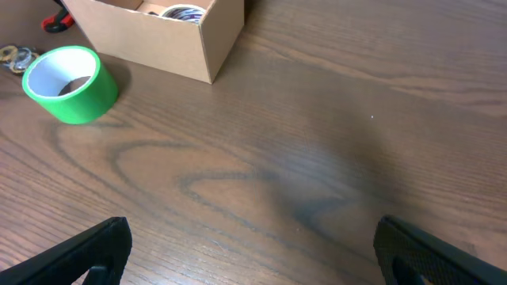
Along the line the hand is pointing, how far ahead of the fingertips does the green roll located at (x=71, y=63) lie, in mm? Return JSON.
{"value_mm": 280}

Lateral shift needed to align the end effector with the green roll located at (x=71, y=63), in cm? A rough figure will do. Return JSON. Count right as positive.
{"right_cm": -24}

